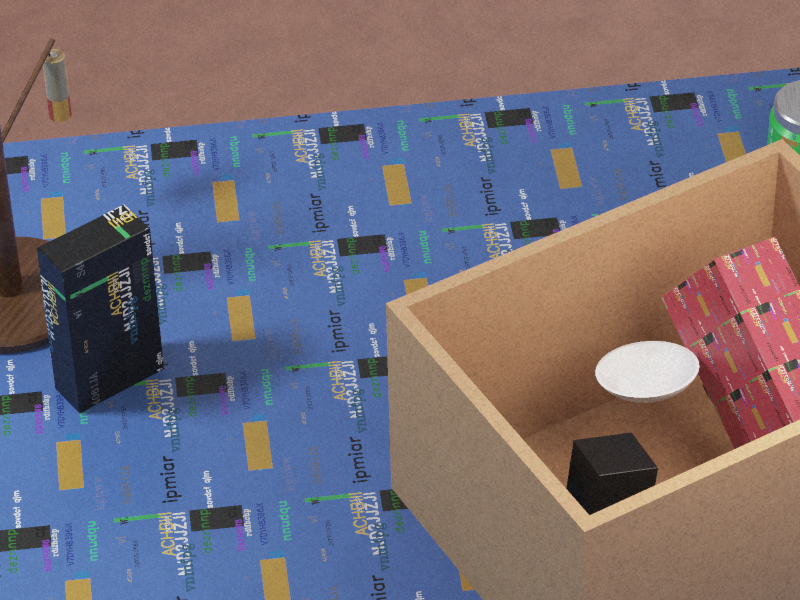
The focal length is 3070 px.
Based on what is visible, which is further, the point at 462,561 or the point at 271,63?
the point at 271,63

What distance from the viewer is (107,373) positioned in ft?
9.020

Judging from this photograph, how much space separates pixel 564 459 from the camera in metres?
2.700

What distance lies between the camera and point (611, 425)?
2.729m

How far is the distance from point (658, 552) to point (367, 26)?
1.937 meters

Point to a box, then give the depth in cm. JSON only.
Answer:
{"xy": [101, 308], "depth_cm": 269.6}

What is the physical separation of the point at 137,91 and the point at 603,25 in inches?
25.51

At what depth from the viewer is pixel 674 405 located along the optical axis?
9.010ft

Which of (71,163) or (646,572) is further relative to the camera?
(71,163)

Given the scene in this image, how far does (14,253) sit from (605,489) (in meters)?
0.644

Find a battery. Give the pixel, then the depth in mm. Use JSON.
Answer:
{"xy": [57, 86], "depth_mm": 2811}

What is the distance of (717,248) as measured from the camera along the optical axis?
270.1cm

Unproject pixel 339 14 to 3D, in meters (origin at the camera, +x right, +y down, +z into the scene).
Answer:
(-0.084, -0.396, 4.264)

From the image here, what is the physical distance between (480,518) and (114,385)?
0.416 meters

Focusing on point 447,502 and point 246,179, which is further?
point 246,179

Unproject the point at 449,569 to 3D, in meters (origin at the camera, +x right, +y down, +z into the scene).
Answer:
(0.042, 0.229, 2.611)

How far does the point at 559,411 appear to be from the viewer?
8.931 feet

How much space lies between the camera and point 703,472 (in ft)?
7.826

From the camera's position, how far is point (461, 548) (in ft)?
8.483
